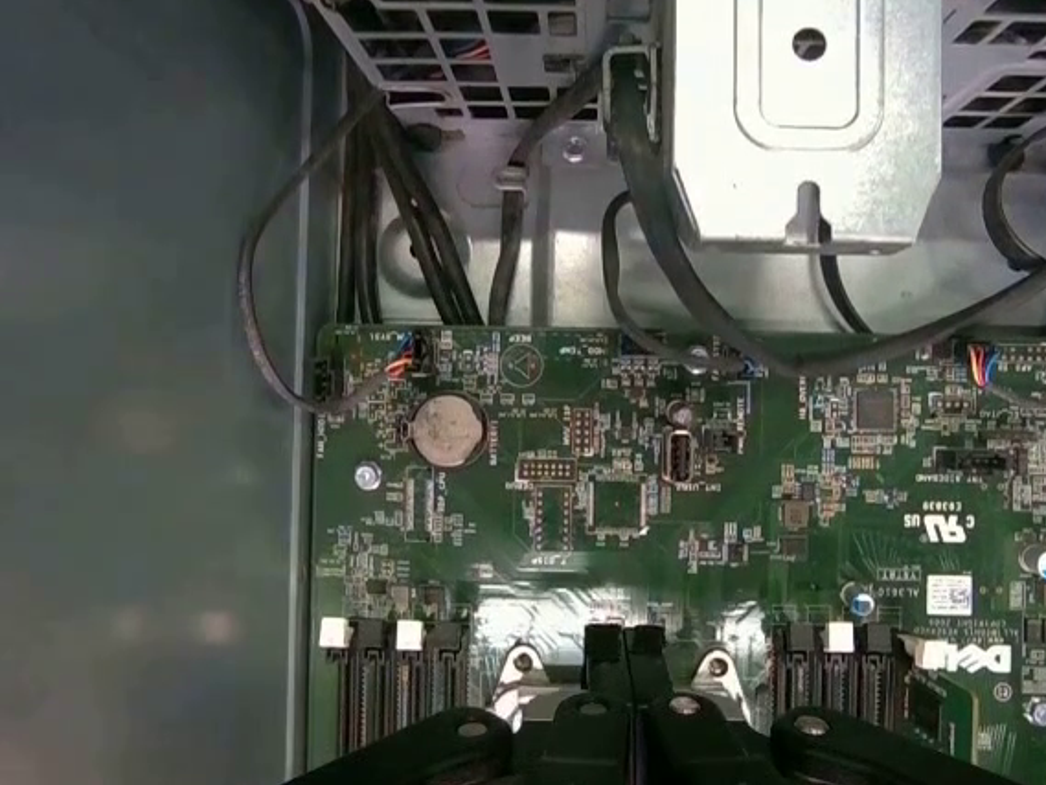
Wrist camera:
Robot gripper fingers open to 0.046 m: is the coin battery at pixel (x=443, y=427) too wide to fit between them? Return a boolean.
false
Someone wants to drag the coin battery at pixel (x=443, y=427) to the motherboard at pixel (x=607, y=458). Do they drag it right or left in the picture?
right
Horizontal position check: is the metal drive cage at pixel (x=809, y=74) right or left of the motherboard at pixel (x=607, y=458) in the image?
right
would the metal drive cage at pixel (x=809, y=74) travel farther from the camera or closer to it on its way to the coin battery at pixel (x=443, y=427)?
farther
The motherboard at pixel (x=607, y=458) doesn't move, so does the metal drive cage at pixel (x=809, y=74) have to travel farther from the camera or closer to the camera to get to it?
farther
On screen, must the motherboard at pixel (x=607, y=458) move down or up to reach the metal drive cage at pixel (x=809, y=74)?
up
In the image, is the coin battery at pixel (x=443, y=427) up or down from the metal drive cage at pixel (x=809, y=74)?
down
